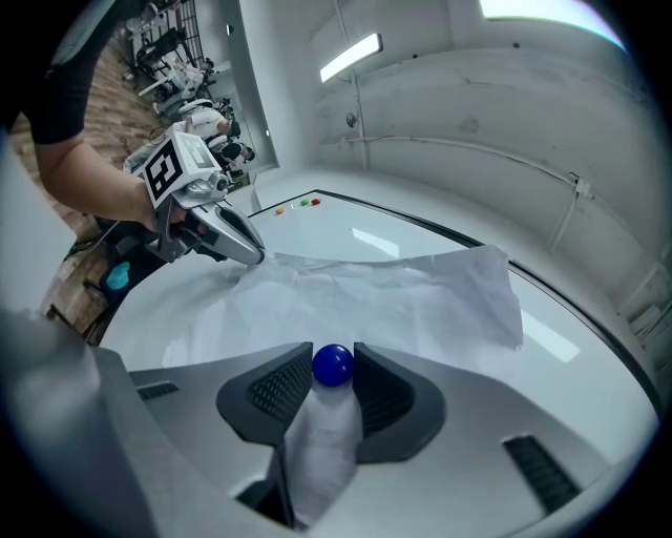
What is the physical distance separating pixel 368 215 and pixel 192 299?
13.88 inches

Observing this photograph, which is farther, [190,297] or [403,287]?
[190,297]

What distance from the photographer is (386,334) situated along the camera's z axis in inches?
4.99

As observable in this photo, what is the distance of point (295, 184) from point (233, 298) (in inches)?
96.54

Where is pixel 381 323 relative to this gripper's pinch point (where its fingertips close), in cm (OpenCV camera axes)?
(4.7, -0.4, 2.7)

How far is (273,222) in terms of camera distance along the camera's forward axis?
0.401 m

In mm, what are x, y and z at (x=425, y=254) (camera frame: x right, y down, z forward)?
(111, -16, 183)

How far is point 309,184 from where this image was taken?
81.62 inches

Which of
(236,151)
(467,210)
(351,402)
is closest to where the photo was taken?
(351,402)

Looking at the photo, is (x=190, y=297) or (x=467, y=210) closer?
(x=190, y=297)

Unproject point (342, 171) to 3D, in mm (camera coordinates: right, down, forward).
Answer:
(101, -1529, 2308)

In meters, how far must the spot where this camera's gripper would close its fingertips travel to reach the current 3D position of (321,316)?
0.041

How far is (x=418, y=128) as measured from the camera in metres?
1.197

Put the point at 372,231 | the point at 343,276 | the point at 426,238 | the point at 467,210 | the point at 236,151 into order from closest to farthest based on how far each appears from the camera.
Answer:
the point at 343,276
the point at 426,238
the point at 372,231
the point at 467,210
the point at 236,151

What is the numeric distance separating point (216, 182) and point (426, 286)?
286mm

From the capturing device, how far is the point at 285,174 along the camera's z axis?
304.1 centimetres

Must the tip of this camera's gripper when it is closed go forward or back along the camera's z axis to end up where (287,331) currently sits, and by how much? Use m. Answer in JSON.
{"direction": "forward", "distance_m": 0.037}

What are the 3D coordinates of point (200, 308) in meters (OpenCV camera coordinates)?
(-0.199, 0.059, 0.186)

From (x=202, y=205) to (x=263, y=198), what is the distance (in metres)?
2.255

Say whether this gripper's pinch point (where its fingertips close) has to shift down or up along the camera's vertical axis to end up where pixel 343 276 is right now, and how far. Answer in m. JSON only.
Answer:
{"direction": "up", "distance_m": 0.043}

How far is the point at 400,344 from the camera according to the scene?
121 mm

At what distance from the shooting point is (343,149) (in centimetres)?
233.4

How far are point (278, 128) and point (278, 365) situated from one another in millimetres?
3775

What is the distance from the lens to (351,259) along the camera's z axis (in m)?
0.208

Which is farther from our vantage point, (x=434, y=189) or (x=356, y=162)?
(x=356, y=162)

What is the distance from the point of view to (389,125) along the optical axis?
1429 mm

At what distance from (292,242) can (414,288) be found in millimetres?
219
